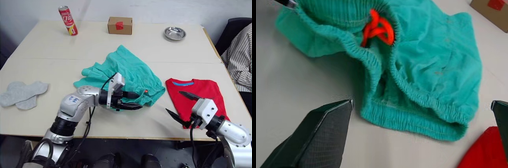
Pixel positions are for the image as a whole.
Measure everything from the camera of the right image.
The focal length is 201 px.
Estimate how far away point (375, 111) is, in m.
0.184
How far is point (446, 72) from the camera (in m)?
0.241
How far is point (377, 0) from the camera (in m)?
0.147
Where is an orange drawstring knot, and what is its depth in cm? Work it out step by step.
Position in the image: (379, 29)
Edge pixels: (364, 27), (394, 31)
Apparent span = √((394 - 364)² + (31 - 27)²) = 30 px
Actual span ≈ 2.4 cm
Depth = focal length · actual span / apparent span = 201 · 2.4 / 30 = 16.1 cm
